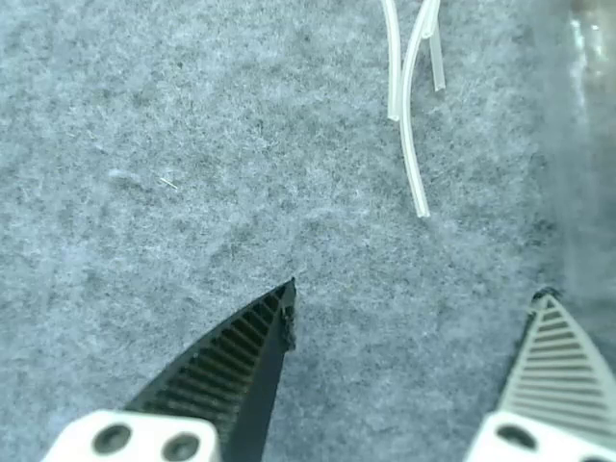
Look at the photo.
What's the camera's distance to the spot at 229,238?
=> The z-distance from the camera to the spot at 229,238 is 139 mm.
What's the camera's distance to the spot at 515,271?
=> The z-distance from the camera to the spot at 515,271 is 129 mm.
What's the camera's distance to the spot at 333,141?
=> The z-distance from the camera to the spot at 333,141 is 137 mm.
